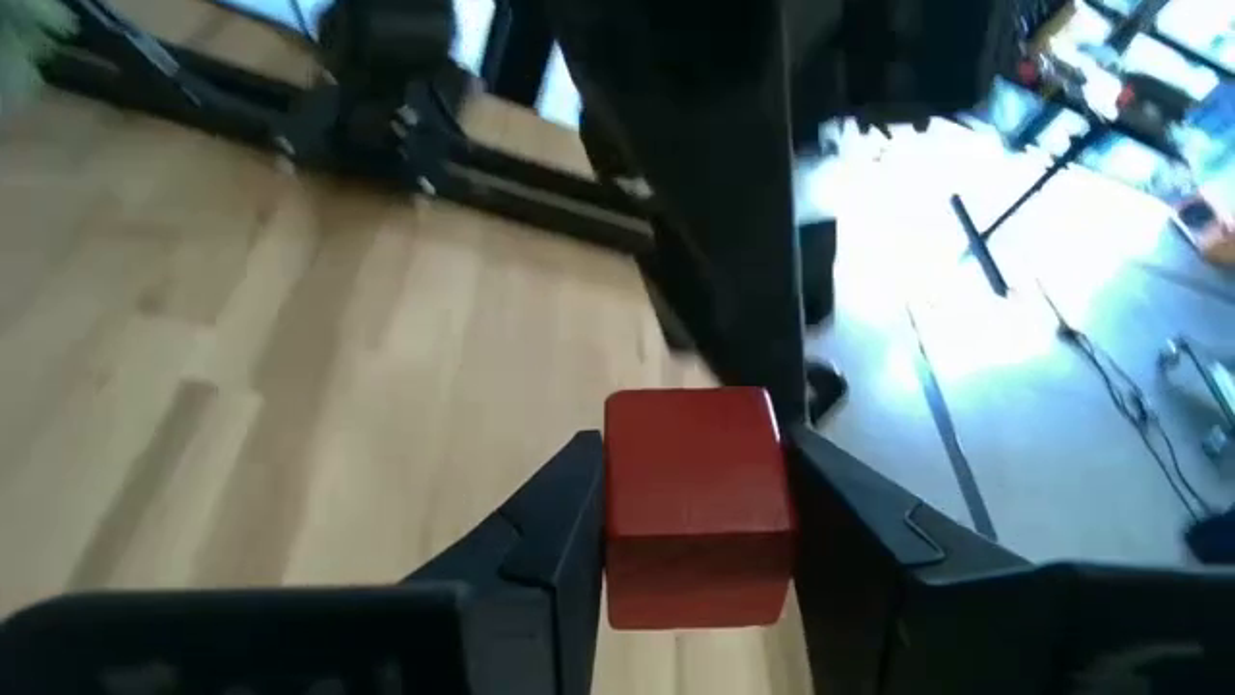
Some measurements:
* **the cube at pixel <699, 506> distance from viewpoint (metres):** 0.090
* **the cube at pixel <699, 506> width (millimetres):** 27
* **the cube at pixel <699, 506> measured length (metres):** 0.038
